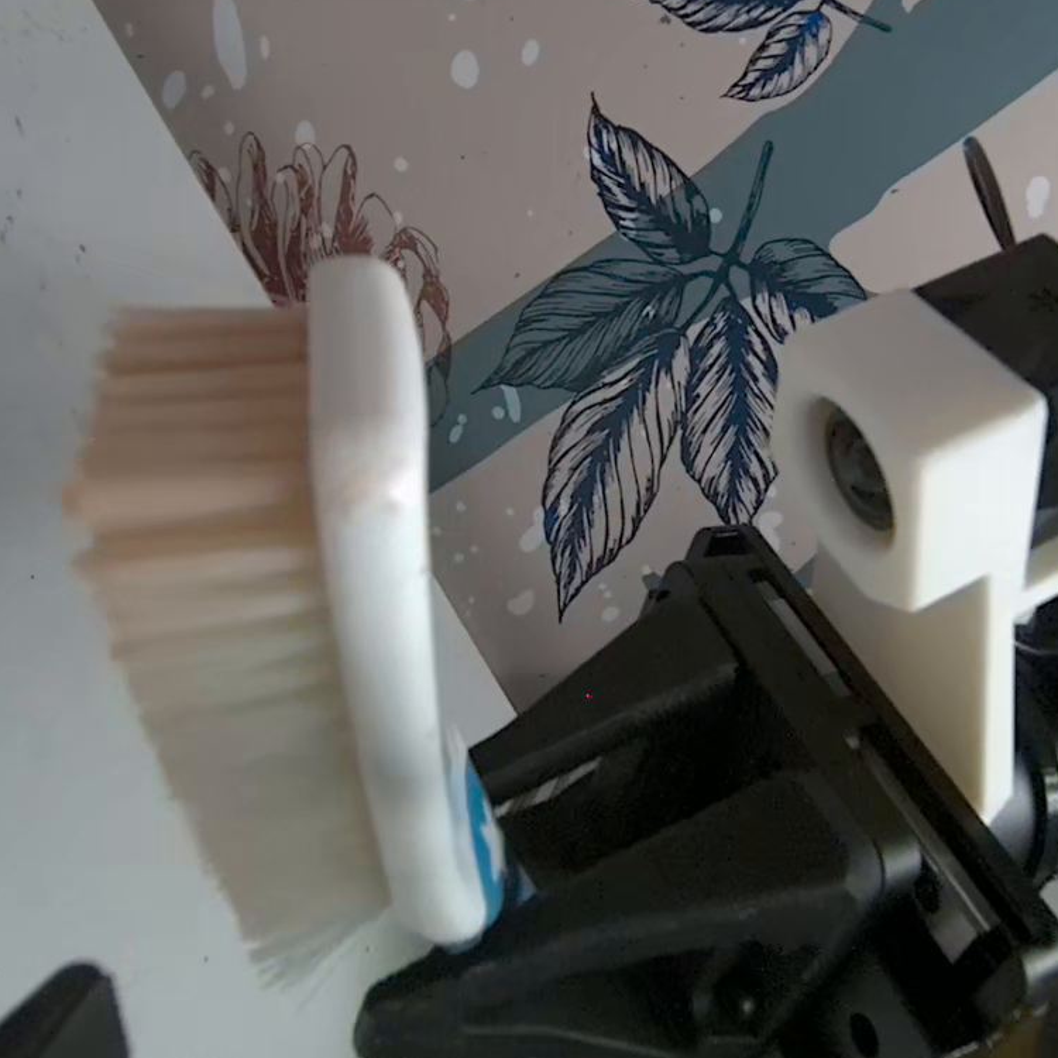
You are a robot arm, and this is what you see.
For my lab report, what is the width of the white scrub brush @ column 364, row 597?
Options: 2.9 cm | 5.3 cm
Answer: 2.9 cm
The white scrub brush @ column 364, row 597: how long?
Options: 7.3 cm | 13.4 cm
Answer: 7.3 cm
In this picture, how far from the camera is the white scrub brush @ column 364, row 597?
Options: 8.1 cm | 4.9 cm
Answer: 8.1 cm
